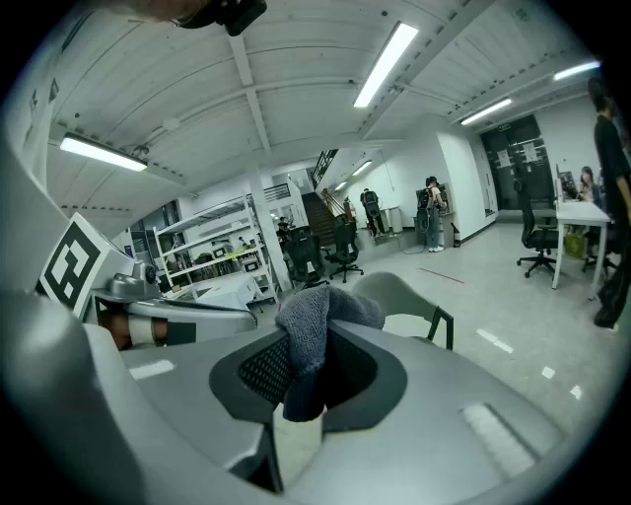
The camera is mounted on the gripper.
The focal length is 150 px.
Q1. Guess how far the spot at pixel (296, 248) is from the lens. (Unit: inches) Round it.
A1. 79 in

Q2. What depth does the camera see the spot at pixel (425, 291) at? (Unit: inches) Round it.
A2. 61 in

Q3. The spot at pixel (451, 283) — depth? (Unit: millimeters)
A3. 1471 mm

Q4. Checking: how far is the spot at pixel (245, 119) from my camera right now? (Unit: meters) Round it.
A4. 1.67 m

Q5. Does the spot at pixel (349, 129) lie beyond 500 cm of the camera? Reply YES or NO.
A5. NO

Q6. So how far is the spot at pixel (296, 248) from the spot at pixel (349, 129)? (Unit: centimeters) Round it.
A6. 269 cm

